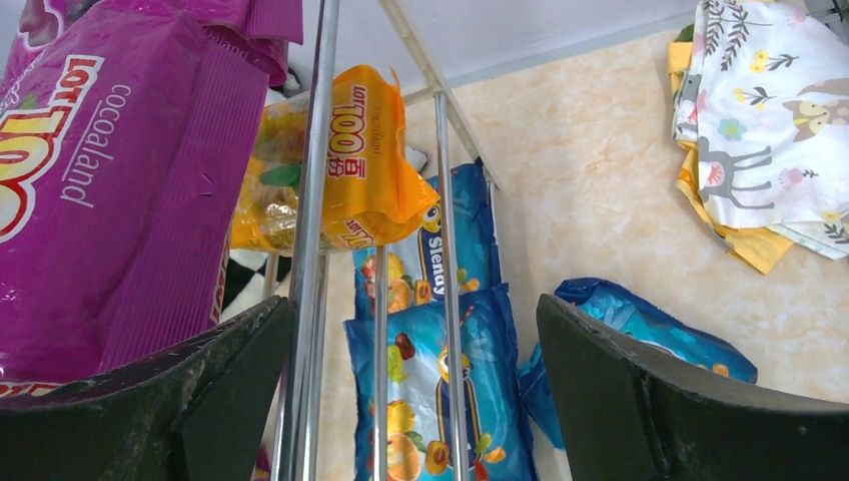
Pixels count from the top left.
Where is the rods at pixel (313, 200) left-right relative to the gripper fingers, and how far, in cm?
left 4.0 cm
Where is the orange bag at pixel (355, 165) left-right relative to the gripper fingers, and how far, in cm?
left 4.3 cm
how far ahead of the gripper tips is the rods at pixel (313, 200) along its axis
I need it in cm.
4.3 cm
How far into the scene is the orange bag at pixel (355, 165), counting from the camera, in cm?
29.5 cm
